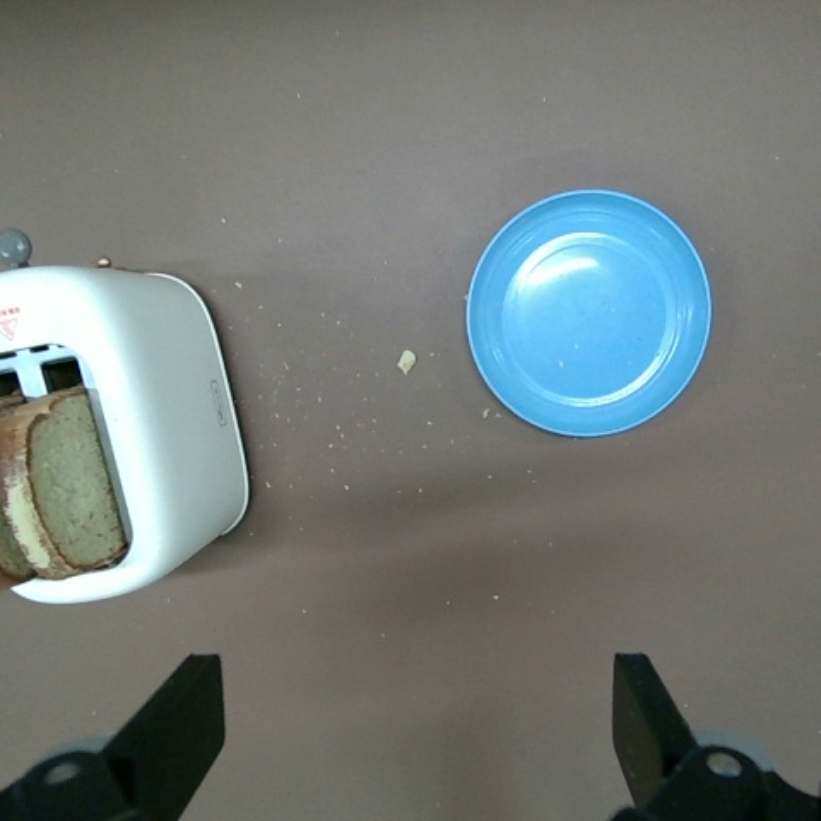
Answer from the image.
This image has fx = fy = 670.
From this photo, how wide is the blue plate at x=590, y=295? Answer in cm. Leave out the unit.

19.7

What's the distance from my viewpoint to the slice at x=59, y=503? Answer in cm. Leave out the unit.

37.9

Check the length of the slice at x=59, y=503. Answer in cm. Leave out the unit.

10.2

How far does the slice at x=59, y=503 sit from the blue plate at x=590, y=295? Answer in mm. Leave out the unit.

409

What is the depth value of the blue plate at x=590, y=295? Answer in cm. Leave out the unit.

55.1

